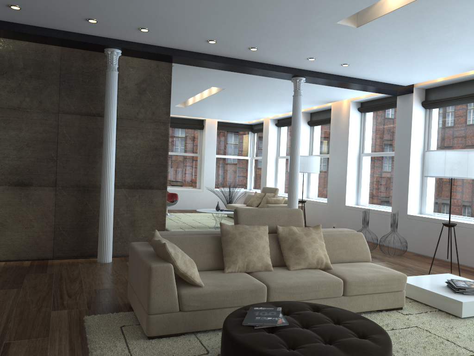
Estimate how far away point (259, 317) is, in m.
2.671
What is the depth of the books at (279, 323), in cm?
268.7
